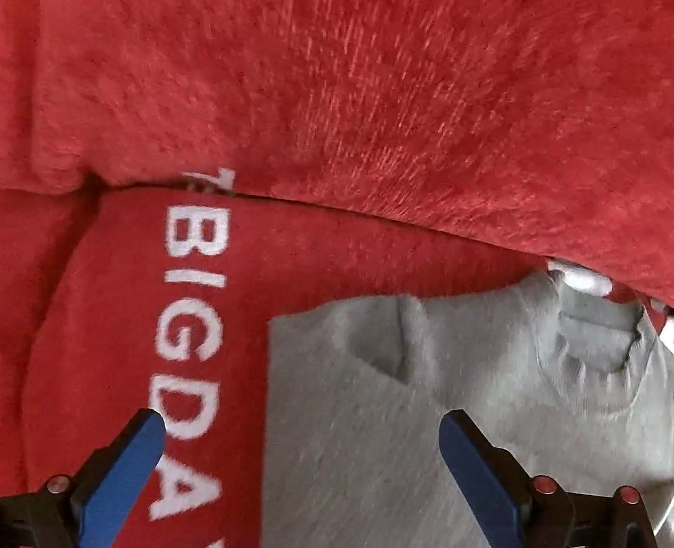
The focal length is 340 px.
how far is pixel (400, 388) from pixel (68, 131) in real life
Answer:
around 17.7 centimetres
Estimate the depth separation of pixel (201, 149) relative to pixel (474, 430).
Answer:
around 3.6 centimetres
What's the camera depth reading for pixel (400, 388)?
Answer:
around 13.3 centimetres
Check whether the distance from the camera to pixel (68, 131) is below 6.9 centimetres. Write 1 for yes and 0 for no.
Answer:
0
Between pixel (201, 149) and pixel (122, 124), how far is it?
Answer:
around 3.4 centimetres
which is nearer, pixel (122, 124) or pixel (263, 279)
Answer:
pixel (122, 124)
